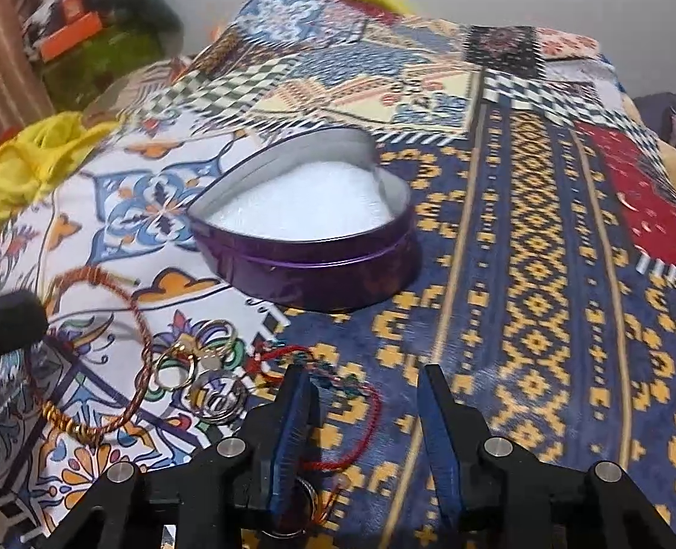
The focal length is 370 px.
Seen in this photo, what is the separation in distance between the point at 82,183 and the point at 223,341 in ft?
0.52

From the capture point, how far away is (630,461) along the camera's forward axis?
3.15 inches

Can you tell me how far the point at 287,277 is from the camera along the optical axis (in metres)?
0.14

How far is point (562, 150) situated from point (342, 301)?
17.8 centimetres

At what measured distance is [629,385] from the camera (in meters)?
0.10

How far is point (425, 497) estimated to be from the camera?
0.09m

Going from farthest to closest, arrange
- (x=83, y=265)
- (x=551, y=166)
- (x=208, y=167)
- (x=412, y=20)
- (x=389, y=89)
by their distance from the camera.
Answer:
(x=412, y=20) > (x=389, y=89) > (x=208, y=167) > (x=551, y=166) > (x=83, y=265)

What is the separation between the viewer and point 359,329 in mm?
139

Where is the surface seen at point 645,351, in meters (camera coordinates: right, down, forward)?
(0.117, 0.029, 0.105)

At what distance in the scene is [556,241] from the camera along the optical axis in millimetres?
150

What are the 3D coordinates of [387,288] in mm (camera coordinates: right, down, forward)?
(19, 6, 143)

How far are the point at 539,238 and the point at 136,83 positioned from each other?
1.19 metres

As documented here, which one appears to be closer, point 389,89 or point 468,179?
point 468,179

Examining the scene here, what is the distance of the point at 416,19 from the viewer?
0.62m

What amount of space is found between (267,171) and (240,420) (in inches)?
4.89

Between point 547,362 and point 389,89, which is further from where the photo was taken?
point 389,89

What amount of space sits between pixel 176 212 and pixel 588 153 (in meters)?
0.26

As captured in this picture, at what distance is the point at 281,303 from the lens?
5.99 inches

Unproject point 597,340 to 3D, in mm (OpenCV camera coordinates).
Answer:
(96, 24, 113)

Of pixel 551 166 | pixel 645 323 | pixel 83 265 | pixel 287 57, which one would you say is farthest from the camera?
pixel 287 57

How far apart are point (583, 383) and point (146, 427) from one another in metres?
0.16

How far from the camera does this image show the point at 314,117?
252 mm

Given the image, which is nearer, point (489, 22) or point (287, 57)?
point (287, 57)
